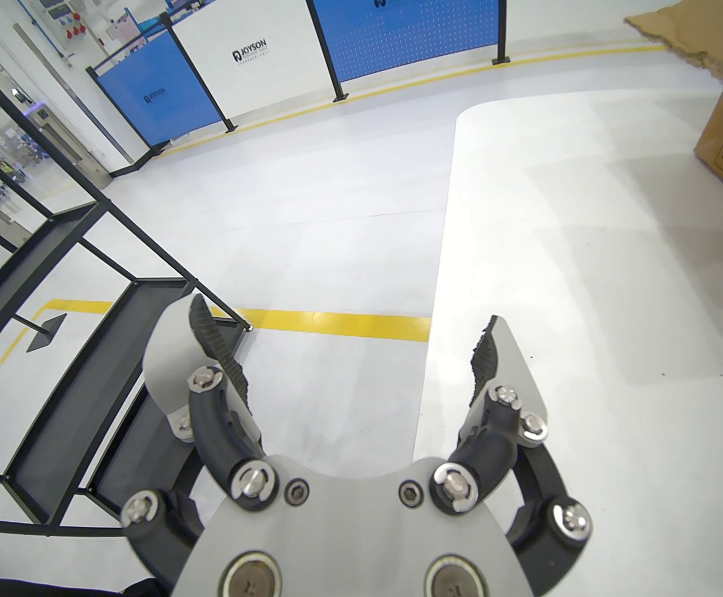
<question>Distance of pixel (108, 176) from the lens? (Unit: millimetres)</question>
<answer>Approx. 3503 millimetres.</answer>
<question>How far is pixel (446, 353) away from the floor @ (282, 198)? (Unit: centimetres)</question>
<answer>Approx. 176.4 centimetres.</answer>
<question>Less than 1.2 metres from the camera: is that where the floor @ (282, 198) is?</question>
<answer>No.</answer>
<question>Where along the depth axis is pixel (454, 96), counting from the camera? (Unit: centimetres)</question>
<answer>Approx. 187.6 centimetres.</answer>
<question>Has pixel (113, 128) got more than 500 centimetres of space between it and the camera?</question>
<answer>No.</answer>
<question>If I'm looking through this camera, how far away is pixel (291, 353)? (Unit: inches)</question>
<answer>Approx. 41.9 inches.</answer>
